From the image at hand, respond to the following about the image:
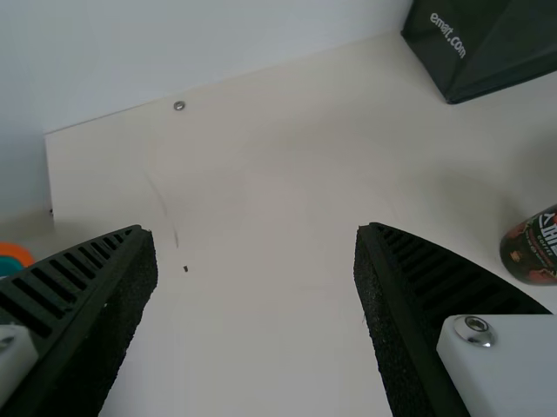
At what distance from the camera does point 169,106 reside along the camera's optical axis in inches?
16.81

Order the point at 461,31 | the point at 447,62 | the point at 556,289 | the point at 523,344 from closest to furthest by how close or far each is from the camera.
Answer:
the point at 523,344
the point at 556,289
the point at 461,31
the point at 447,62

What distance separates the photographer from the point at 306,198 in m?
0.38

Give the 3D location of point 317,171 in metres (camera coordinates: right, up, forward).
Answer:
(0.044, 0.036, 0.389)

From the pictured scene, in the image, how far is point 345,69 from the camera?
0.44 m

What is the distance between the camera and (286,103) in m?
0.42

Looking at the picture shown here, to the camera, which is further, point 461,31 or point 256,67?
point 256,67

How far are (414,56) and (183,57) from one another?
29.5cm

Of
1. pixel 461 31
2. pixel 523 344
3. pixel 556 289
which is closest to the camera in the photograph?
pixel 523 344

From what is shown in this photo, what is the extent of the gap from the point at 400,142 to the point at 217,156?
217 mm

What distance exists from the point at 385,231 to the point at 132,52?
0.36 meters

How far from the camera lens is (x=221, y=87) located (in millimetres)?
435

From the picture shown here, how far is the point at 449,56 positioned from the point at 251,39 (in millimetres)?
231

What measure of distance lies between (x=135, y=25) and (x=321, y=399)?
1.315 feet

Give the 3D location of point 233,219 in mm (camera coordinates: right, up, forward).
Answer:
(-49, -17, 372)

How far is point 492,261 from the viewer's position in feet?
1.14

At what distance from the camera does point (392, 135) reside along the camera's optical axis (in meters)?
0.40

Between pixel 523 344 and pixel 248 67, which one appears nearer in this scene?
pixel 523 344

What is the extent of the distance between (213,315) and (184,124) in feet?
0.75

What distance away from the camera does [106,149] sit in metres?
0.41

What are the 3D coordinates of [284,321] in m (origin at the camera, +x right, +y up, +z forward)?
(0.005, -0.116, 0.333)

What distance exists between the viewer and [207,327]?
33.3cm
